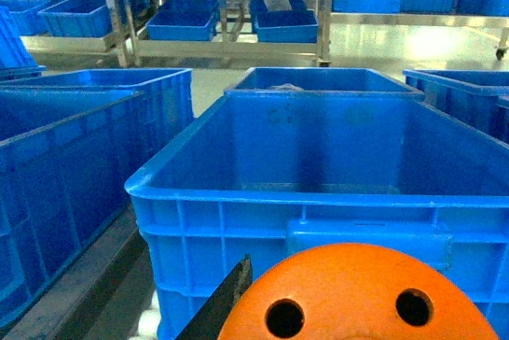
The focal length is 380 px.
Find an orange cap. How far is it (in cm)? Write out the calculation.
Location: (361, 330)
Opposite edges: (225, 323), (488, 323)
Span in the image = 488 − 225 = 263 px
Real span ≈ 4.8 cm
Depth = focal length × real span / span in the image = 380 × 4.8 / 263 = 6.9 cm
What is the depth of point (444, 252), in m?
0.235
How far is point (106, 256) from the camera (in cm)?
42.5
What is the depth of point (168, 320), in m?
0.287
